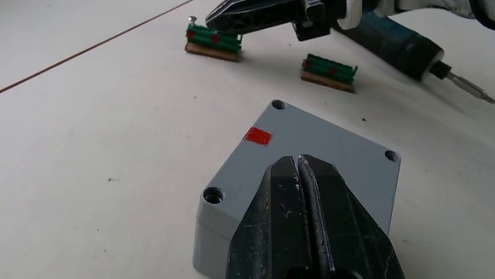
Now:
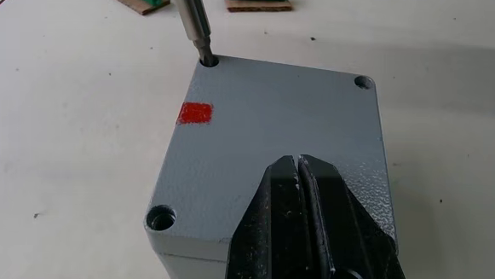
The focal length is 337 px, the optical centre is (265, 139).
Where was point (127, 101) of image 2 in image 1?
[201, 120]
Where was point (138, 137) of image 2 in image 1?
[201, 150]
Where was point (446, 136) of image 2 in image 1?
[461, 235]
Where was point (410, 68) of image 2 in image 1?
[443, 168]
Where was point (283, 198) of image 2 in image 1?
on the gripper
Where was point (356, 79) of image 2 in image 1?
[387, 152]
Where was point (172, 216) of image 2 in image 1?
[220, 199]
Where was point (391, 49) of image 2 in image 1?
[431, 147]
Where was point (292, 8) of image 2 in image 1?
[353, 91]
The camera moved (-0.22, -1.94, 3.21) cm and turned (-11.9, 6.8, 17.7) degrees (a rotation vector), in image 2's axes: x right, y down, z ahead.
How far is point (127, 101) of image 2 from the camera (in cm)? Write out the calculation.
In image 1: (201, 120)
Lens distortion: small
Without the rotation = (201, 120) rotated by (11.9, -6.8, -17.7) degrees = (142, 76)
Shift in y = 76 - 101 = -25 px
Pixels from centre = 76 - 139 = -63 px
Depth = (focal length * move down - pixels from centre * move ahead) / shift = (337 * (-1.94) - (-63) * 3.21) / (-25) = (-653.78 - (-202.23)) / (-25) = -451.55 / (-25) = 18.1 cm
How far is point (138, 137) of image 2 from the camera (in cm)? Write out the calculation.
In image 1: (201, 150)
Lens distortion: small
Without the rotation = (201, 150) rotated by (11.9, -6.8, -17.7) degrees = (154, 106)
Shift in y = 106 - 137 = -31 px
Pixels from centre = 106 - 139 = -33 px
Depth = (focal length * move down - pixels from centre * move ahead) / shift = (337 * (-1.94) - (-33) * 3.21) / (-31) = (-653.78 - (-105.93)) / (-31) = -547.85 / (-31) = 17.7 cm
